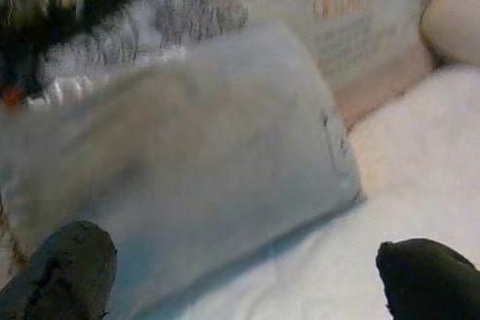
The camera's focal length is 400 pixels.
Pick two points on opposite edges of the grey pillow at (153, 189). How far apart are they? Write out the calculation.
Real size ≈ 34.4 cm
Edge pixels: (21, 244), (336, 115)
Apparent size = √((336 − 21)² + (244 − 115)²) = 340 px
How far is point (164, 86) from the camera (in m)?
0.342
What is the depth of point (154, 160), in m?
0.341
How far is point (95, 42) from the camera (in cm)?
40.4
